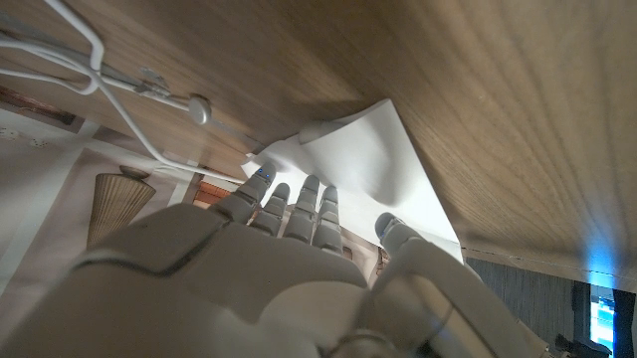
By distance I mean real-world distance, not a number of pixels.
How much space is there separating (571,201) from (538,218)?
2.17 inches

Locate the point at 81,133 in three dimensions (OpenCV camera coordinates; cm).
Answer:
(-37.3, -7.6, 34.2)

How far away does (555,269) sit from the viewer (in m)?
0.447

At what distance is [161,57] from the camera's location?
125 millimetres

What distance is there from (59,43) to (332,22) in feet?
0.607

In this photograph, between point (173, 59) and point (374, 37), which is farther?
point (173, 59)

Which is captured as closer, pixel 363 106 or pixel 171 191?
pixel 363 106

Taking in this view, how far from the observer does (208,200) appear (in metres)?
0.444

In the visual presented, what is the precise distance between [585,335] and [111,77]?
206.7 centimetres

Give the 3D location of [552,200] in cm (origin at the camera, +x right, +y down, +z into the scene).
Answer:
(16.6, 0.9, 15.9)

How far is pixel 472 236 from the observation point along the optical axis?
360 millimetres

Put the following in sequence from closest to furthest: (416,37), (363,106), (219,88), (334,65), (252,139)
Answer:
(416,37)
(334,65)
(363,106)
(219,88)
(252,139)

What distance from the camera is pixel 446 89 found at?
0.296ft

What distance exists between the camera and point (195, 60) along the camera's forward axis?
0.390 feet

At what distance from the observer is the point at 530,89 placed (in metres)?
0.080

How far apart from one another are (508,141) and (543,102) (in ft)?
0.098

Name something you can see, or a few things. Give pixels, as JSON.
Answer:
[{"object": "thin white cable", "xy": [125, 81]}]

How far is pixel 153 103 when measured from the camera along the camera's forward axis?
197 millimetres
